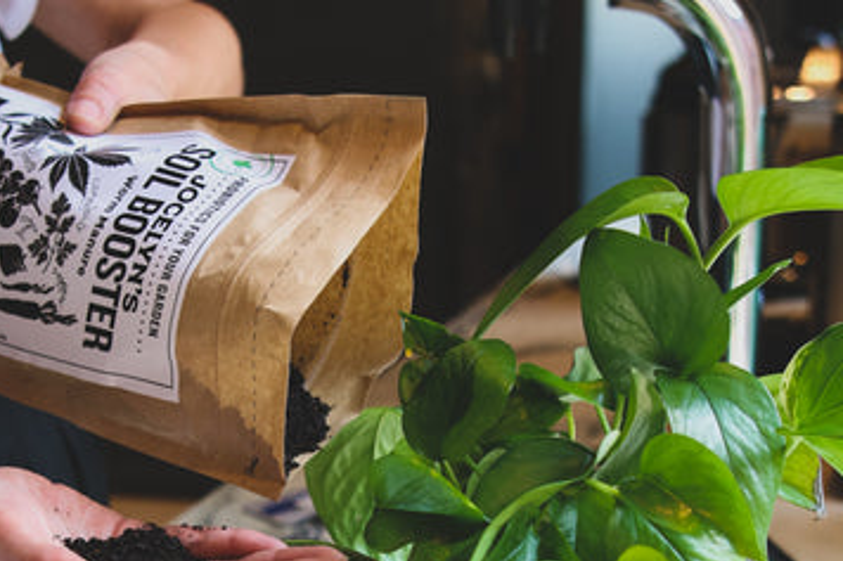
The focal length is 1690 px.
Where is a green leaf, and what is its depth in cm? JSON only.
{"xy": [583, 223], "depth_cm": 59.9}
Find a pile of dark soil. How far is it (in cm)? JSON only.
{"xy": [140, 555], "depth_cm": 70.3}
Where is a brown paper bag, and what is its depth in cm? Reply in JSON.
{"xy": [145, 259], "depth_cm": 71.6}
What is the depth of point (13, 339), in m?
0.762
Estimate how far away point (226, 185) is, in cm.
73.5
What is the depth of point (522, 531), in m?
0.571
